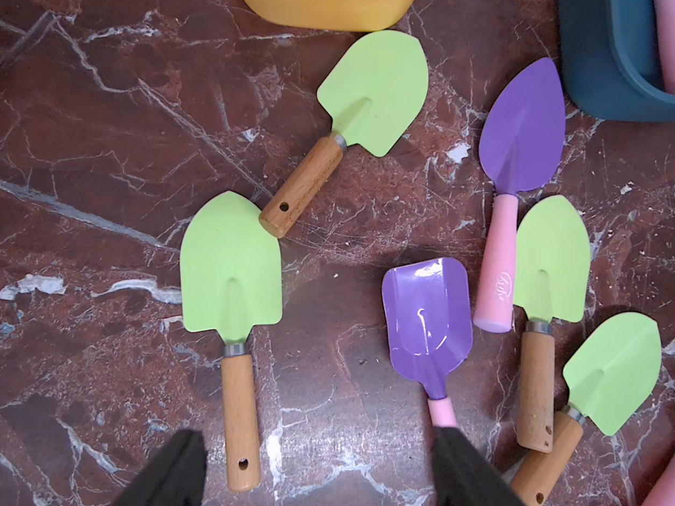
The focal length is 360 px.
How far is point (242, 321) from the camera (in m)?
0.272
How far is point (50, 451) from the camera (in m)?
0.258
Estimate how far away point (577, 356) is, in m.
0.299
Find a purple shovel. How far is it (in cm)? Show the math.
Location: (428, 287)
Endpoints: (390, 349), (472, 339)
Span in the image = sqrt((472 - 390)^2 + (349 - 339)^2) = 83 px
Actual span: about 6.6 cm
Depth = focal length * actual span / span in the image = 360 * 6.6 / 83 = 28.6 cm
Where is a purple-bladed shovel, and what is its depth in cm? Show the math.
Location: (525, 128)
Endpoints: (481, 328), (540, 59)
Span in the image = sqrt((540 - 481)^2 + (328 - 59)^2) = 275 px
Actual span: about 21.4 cm
Depth = focal length * actual span / span in the image = 360 * 21.4 / 275 = 28.0 cm
